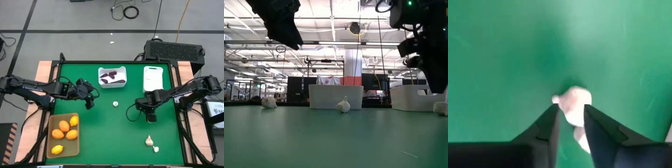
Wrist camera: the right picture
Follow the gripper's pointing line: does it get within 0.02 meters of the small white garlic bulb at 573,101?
Yes
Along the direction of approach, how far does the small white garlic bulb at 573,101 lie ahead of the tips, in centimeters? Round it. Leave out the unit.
3
